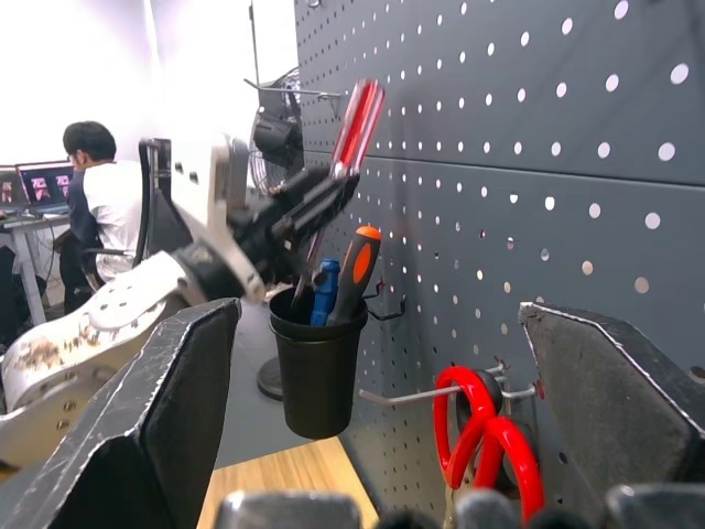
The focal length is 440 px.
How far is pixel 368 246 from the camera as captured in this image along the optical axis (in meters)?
0.342

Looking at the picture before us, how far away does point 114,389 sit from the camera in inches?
2.64

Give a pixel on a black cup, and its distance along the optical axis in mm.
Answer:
(321,379), 359 mm

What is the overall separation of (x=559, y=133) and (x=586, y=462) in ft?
0.503

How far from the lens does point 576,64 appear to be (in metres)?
0.177

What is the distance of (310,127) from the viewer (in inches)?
21.52

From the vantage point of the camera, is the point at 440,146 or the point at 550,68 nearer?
the point at 550,68

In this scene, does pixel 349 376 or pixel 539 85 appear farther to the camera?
pixel 349 376

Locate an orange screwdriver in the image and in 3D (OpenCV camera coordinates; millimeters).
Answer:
(360, 265), at (11, 0, 347)

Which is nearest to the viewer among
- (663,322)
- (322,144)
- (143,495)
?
(143,495)

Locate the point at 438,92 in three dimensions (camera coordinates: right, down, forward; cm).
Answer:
(5.8, -10.8, 27.1)

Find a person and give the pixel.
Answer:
[99,209]

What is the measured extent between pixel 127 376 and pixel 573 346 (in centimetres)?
8.1

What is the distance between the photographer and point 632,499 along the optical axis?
0.164ft

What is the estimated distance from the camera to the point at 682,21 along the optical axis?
0.458 feet

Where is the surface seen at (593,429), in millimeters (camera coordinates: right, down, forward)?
(45, 30, 78)

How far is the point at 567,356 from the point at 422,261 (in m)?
0.232

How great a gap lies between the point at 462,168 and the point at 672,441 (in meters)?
0.216

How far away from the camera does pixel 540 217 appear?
0.207 meters

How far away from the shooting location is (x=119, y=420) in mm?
60
